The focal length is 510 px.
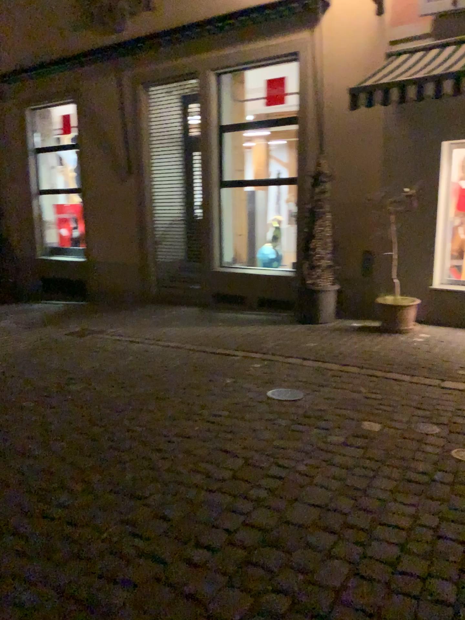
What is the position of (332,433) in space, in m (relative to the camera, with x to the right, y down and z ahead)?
(0.66, 0.86, 3.37)

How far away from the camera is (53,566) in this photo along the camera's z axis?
2.04 metres

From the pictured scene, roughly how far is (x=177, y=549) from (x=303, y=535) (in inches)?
21.7

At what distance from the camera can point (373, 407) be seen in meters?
3.88

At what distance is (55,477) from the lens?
278 cm

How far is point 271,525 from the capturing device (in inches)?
91.3

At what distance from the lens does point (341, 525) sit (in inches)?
91.5

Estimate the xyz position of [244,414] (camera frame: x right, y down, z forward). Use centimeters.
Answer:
(10, 81, 372)

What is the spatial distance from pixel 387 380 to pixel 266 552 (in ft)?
8.79

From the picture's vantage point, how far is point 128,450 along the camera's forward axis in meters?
3.11

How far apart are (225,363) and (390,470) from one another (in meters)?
2.27

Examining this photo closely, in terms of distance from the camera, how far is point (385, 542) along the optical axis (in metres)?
2.20

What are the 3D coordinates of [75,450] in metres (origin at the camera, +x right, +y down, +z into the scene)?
(-0.95, 0.90, 3.11)

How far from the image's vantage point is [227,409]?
3818mm

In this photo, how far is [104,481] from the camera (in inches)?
107

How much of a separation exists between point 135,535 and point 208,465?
74 centimetres
